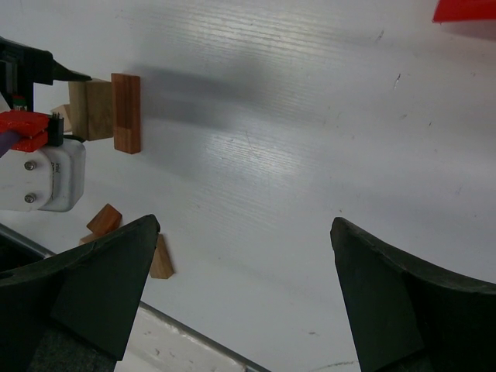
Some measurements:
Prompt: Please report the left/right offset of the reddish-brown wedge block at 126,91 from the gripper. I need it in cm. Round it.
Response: left: 14

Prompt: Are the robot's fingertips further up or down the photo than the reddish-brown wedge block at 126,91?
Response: down

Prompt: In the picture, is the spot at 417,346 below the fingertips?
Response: yes

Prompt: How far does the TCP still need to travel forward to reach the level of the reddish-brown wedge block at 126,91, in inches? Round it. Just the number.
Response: 8

